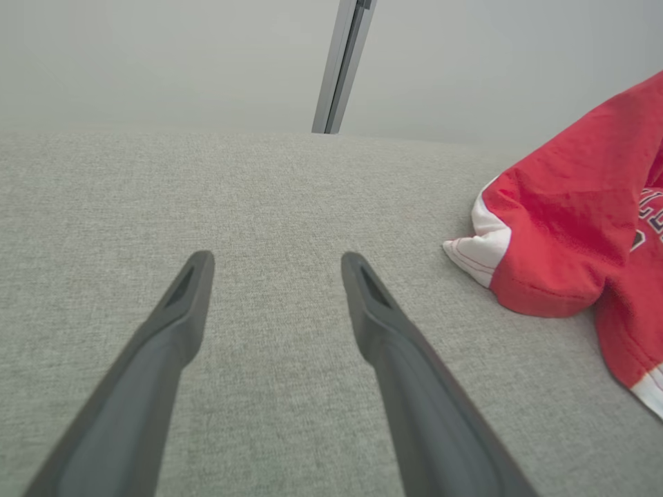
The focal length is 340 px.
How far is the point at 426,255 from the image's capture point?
0.229m

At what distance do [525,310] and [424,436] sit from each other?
0.576ft

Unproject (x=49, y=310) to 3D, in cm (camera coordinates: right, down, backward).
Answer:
(-12.6, 2.9, -13.6)

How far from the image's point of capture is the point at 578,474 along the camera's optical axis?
15.3 centimetres

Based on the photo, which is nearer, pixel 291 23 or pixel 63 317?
pixel 63 317

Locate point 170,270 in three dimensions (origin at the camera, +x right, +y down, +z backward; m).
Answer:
(-0.084, 0.012, -0.168)

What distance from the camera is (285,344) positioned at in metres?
0.155

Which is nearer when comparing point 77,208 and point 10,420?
point 10,420

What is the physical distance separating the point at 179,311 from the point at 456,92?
0.783 metres

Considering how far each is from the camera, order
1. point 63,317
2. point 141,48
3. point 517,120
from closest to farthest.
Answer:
point 63,317, point 141,48, point 517,120

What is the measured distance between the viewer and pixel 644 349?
185mm

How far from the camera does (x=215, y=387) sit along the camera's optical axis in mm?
133

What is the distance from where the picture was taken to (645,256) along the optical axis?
20.2 cm

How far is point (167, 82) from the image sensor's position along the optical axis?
52.9cm

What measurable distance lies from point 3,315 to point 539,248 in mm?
278

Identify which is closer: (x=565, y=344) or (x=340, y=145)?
(x=565, y=344)

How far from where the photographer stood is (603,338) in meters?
0.207

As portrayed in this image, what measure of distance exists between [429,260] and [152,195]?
0.614 feet

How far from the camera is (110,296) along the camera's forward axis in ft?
0.487

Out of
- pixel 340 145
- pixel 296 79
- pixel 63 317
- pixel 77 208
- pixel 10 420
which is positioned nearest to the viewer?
pixel 10 420

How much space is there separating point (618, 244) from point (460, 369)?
11.9cm

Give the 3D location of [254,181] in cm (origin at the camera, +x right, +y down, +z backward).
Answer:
(-5.9, -5.1, -25.2)

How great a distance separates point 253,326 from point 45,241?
124 mm
